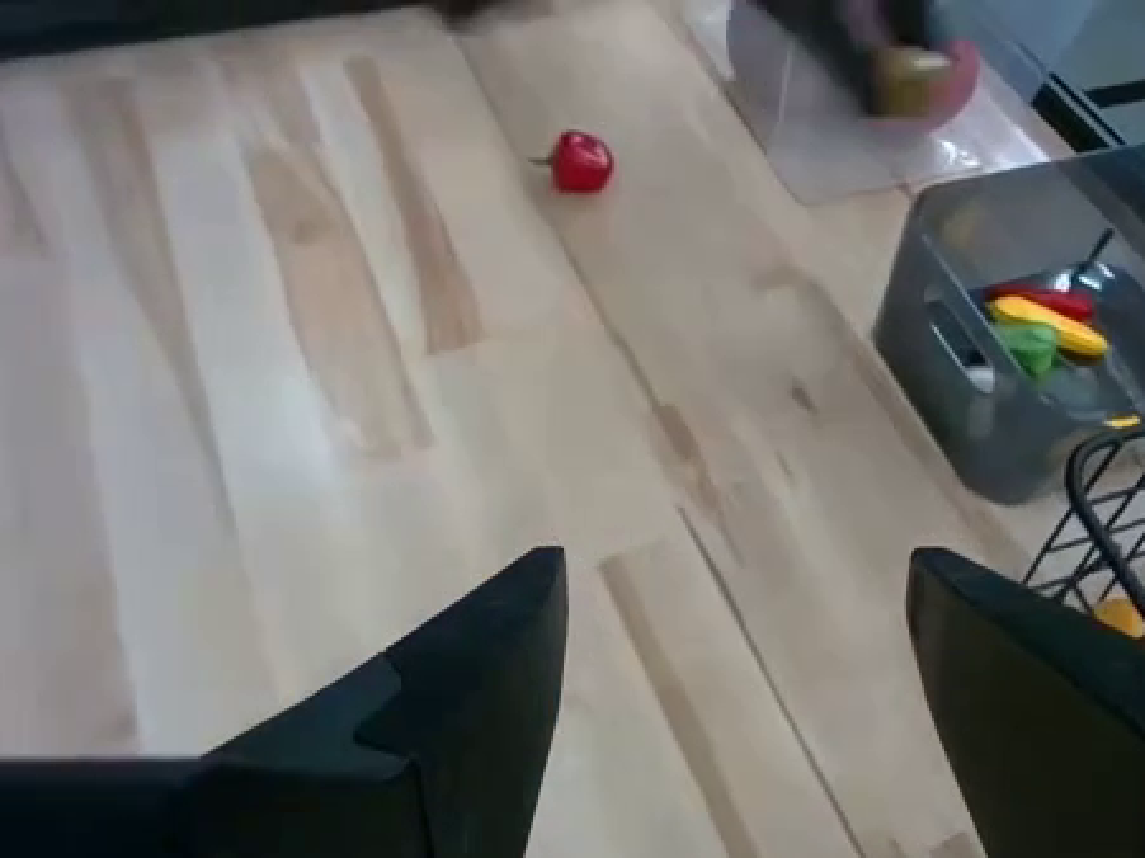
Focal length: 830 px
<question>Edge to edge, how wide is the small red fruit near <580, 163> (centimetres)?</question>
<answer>~3.4 cm</answer>
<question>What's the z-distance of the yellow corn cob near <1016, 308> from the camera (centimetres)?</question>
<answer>~43.3 cm</answer>
